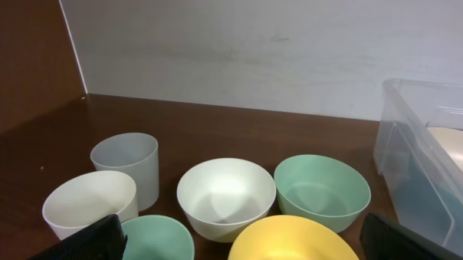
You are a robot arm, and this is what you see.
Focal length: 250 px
teleop check: sideways distance from claw to the yellow bowl near (286, 245), in centimetres? right by 4.4 centimeters
If the hand keeps moving straight where it points, how far until the fingertips are level with the container near (226, 192), in centimetres? about 21.3 centimeters
In 3D, how far are the fingertips from the teal bowl near (323, 190), in centimetres? about 29.8 centimeters
Measure the sideways offset of the container near (226, 192) from the jaws. In centimetres, please. left by 2.7 centimeters
How far forward of the tool tip is the yellow bowl near (286, 245), along the tool axis, in centimetres? about 11.8 centimeters
up or down in the picture so the gripper points at the yellow bowl near (286, 245) down
